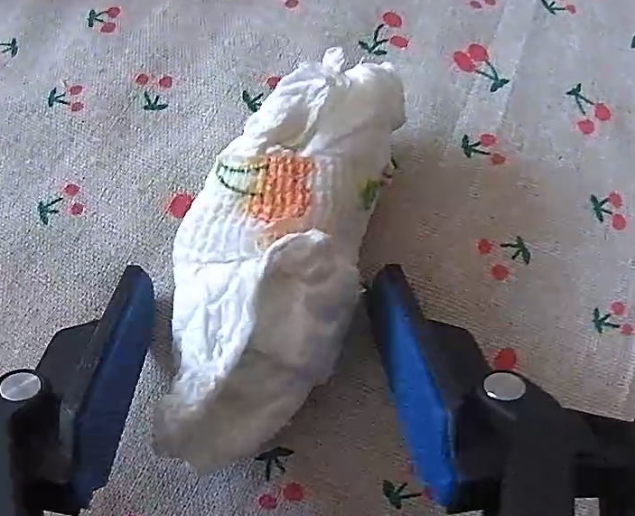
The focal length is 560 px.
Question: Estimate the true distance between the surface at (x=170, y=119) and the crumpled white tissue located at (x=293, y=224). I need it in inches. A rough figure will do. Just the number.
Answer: 2

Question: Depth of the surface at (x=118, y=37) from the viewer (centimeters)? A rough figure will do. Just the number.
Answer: 15

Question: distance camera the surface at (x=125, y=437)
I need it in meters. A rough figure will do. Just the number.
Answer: 0.12

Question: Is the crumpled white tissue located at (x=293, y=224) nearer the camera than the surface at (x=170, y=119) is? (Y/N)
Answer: Y.

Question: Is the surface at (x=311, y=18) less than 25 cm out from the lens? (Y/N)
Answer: Y.

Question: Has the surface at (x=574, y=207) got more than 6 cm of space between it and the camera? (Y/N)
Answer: Y.

